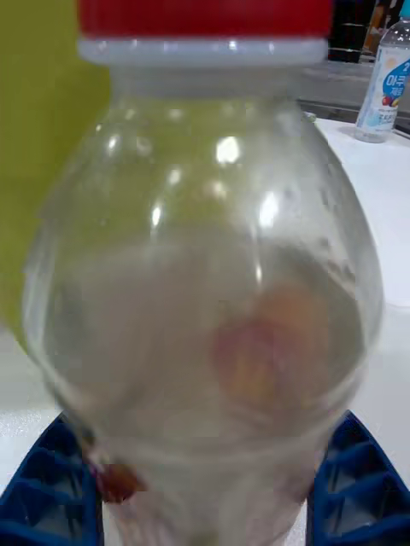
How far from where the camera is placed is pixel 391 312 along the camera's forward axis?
10.95 inches

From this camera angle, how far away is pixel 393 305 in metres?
0.285

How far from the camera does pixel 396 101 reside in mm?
584

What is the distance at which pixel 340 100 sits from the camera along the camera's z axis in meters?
3.828

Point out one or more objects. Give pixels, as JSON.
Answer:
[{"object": "bottle", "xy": [206, 281]}]

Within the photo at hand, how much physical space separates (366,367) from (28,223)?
0.219 m

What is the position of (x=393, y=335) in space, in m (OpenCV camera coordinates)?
(0.149, 0.047, 0.259)

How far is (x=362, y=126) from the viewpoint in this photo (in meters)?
0.626

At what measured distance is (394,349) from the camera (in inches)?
9.80

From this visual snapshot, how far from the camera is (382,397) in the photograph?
218mm

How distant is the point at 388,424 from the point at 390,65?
0.597m

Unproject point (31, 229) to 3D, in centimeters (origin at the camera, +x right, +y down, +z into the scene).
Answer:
(-6.7, -1.8, 13.2)

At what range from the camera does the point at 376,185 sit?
0.477 meters

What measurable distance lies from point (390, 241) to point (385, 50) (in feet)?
1.298
